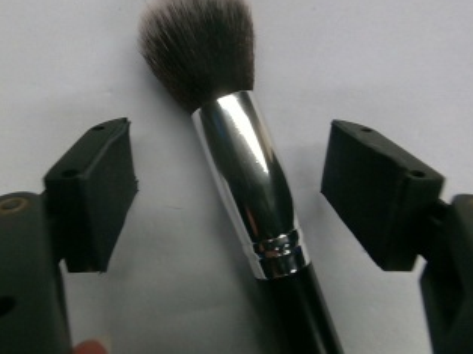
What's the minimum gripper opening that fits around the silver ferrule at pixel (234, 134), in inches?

Around 0.7in, I'd say.

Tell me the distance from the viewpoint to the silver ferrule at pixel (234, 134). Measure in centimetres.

About 8.7cm from the camera.

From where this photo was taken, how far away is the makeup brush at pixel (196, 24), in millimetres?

It's about 84mm away.

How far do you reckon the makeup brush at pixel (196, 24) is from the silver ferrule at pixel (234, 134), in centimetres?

About 3.0cm, straight-line.

